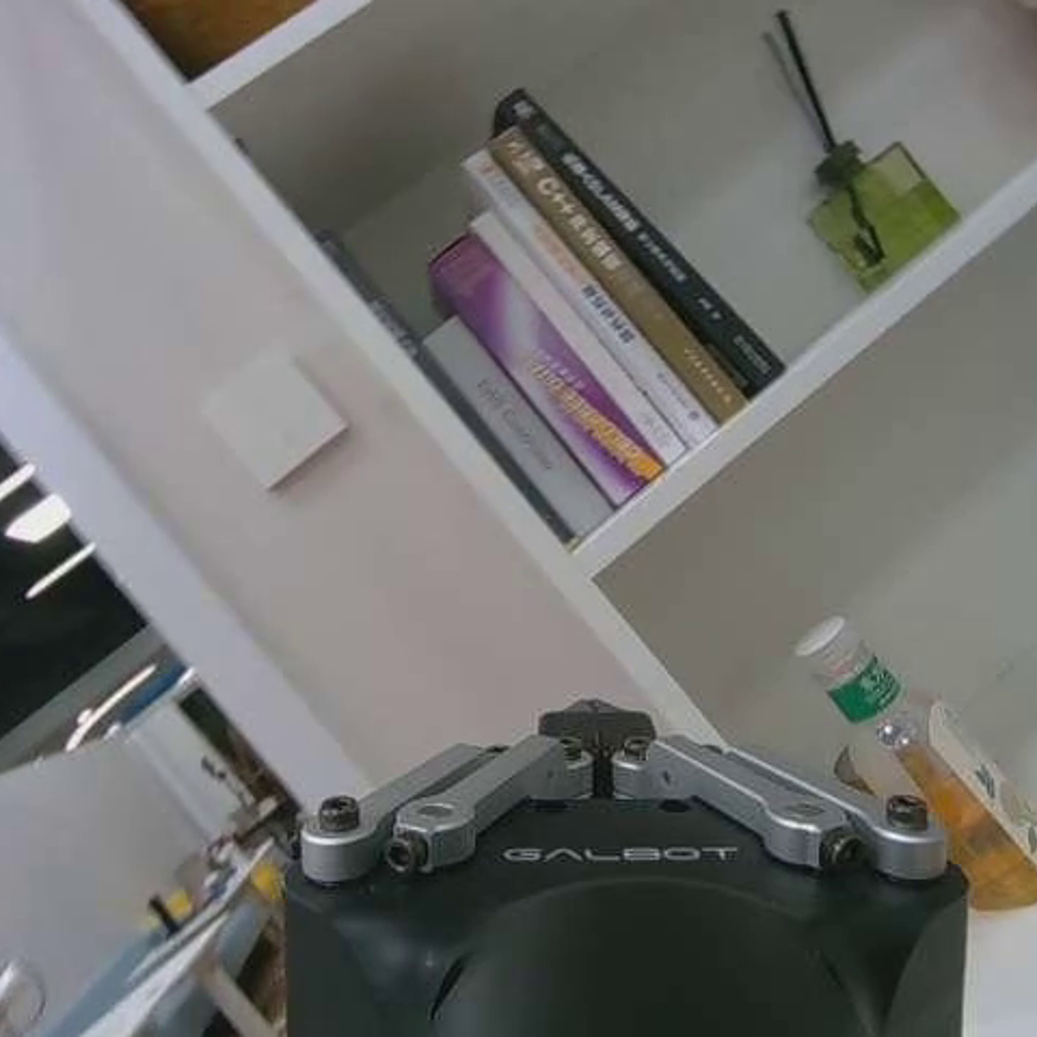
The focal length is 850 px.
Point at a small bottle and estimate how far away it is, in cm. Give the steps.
Location: (884, 210)
Endpoints: (827, 243), (916, 167)
Span in pixels = √((916 - 827)² + (243 - 167)²) = 117 px
True span ≈ 10.0 cm
Distance = focal length · true span / span in pixels = 850 · 10.0 / 117 = 72.6 cm
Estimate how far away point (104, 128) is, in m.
0.721
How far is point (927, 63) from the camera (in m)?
0.810
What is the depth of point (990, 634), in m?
0.767
